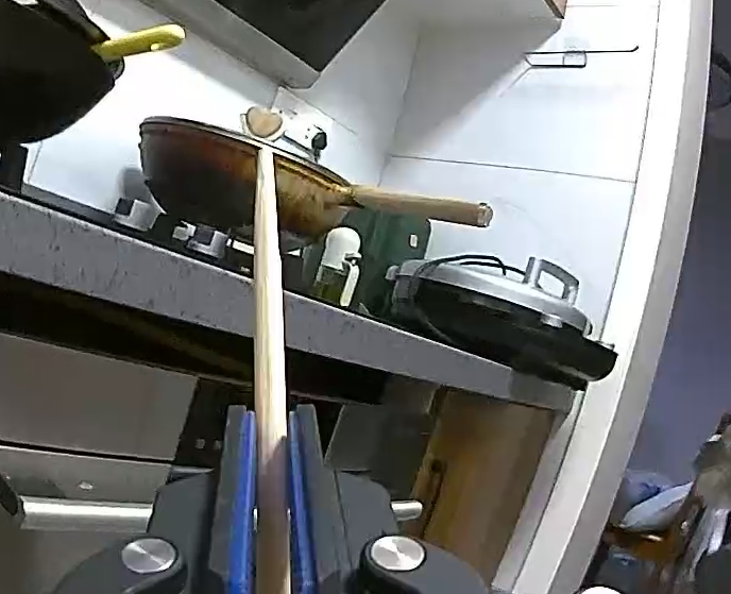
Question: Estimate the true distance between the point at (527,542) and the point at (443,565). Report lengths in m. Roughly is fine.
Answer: Around 1.16 meters, point to point.

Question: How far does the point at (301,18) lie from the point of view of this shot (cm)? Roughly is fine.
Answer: 111 centimeters from the camera.

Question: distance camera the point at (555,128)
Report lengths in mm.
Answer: 1279 millimeters or so.

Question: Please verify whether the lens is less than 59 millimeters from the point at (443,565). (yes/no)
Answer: No.

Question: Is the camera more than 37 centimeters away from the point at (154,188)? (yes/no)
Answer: Yes.

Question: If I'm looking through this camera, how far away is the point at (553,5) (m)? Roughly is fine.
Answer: About 1.26 meters.

